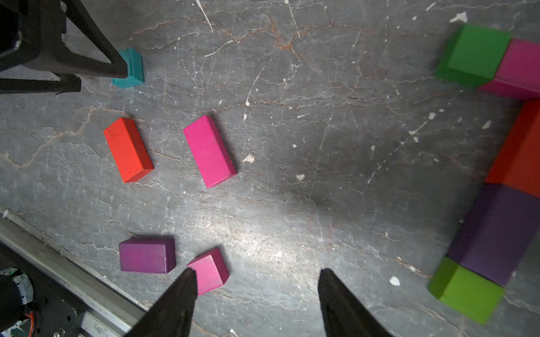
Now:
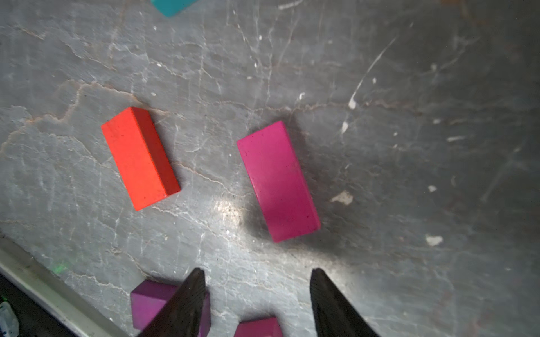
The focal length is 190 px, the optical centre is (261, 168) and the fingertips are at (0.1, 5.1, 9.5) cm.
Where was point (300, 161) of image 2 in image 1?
[222, 139]
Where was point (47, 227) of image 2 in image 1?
[61, 211]
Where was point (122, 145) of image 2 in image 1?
[116, 141]
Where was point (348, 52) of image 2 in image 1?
[242, 76]
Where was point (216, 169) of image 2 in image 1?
[175, 152]
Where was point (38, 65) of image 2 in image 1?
[64, 100]
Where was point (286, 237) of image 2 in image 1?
[214, 184]
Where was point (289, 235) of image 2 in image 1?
[215, 182]
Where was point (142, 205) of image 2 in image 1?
[128, 178]
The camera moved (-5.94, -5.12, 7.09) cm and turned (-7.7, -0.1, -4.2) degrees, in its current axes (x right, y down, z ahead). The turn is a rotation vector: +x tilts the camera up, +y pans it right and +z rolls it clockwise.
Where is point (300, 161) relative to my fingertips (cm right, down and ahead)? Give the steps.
In image 1: (222, 139)
Lens distortion: small
With the camera's turn undone = (222, 139) rotated by (7.7, 0.1, 4.2) degrees = (224, 109)
Disparity in x = 224 - 300 = -76 px
Pixels from centre = 224 - 261 = -37 px
Depth = (focal length * move right - pixels from centre * move ahead) / disparity = (190 * (-5.94) - (-37) * 7.09) / (-76) = (-1128.6 - (-262.33)) / (-76) = -866.27 / (-76) = 11.4 cm
Right of the camera = (x - centre x) * depth / focal length = (300 - 261) * 11.4 / 190 = 2.3 cm
Down from the camera = (y - centre y) * depth / focal length = (161 - 168) * 11.4 / 190 = -0.4 cm
From the fingertips = (right, down, depth) - fingertips = (2.3, -0.4, 11.4) - (0.1, 5.1, 9.5) = (2.2, -5.5, 1.9) cm
If I closed now, would that point be between the fingertips? no
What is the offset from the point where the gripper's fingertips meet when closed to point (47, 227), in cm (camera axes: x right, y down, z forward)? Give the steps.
In image 1: (61, 211)
Lens distortion: small
With the camera's turn undone = (61, 211) rotated by (7.7, 0.1, 4.2) degrees = (63, 170)
Disparity in y = 170 - 227 = -57 px
Pixels from centre = 170 - 168 = 2 px
Depth = (focal length * move down - pixels from centre * move ahead) / disparity = (190 * (-5.12) - 2 * 7.09) / (-57) = (-972.8 - 14.18) / (-57) = -986.98 / (-57) = 17.3 cm
Right of the camera: about -19.6 cm
Down from the camera: about 5.0 cm
From the fingertips = (right, down, depth) - fingertips = (-19.6, 5.0, 17.3) - (0.1, 5.1, 9.5) = (-19.7, -0.1, 7.8) cm
If I closed now, would that point be between the fingertips? no
